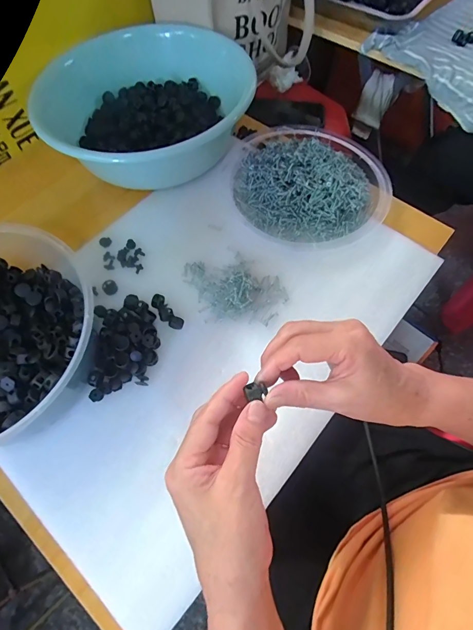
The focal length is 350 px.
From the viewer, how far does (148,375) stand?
1.336ft

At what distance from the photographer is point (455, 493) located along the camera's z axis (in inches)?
12.73

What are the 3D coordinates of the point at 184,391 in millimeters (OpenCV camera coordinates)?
(-59, 88, 404)

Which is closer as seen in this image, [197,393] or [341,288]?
[197,393]

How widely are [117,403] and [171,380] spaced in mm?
64

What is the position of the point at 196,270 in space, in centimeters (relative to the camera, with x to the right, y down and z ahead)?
(-5.3, -5.9, 46.7)

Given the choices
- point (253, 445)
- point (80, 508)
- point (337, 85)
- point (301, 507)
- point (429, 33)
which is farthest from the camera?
point (337, 85)

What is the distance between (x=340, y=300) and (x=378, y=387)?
0.676 ft

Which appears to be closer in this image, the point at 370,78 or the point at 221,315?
the point at 221,315

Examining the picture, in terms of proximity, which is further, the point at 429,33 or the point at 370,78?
the point at 370,78

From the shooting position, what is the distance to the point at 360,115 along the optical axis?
782mm

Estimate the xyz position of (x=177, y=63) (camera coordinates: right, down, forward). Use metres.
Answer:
(-0.097, -0.413, 0.580)

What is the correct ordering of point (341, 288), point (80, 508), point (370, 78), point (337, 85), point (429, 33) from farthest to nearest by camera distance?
point (337, 85)
point (370, 78)
point (429, 33)
point (341, 288)
point (80, 508)

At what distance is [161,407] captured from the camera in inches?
15.55

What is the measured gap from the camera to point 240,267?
18.31 inches

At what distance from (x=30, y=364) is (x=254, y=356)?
0.236m

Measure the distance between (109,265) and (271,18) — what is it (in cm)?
50.5

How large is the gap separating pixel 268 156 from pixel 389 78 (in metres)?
0.469

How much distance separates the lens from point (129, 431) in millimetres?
384

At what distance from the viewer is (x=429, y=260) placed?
467mm

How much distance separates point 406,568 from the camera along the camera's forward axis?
295 mm

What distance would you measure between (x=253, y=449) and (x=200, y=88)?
60.7cm

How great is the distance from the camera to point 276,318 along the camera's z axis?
0.442 meters
